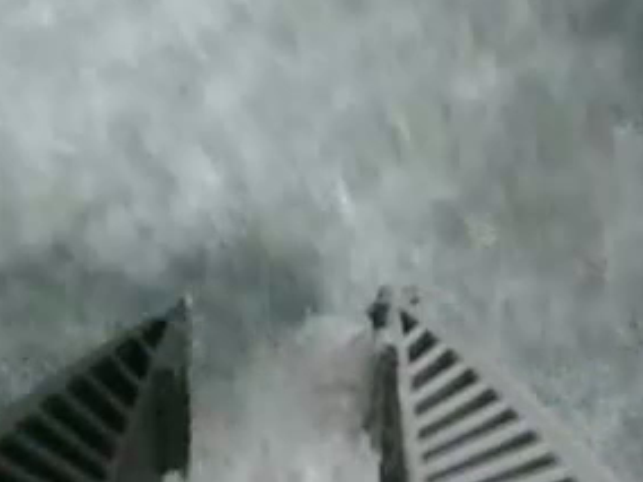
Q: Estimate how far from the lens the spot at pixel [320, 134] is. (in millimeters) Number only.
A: 148
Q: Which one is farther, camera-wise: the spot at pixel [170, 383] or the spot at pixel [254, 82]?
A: spot at pixel [254, 82]
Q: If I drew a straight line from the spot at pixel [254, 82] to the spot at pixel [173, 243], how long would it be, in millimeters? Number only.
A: 27
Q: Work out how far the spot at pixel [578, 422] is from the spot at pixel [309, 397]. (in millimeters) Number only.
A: 37
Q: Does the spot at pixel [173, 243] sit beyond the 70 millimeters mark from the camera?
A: Yes.
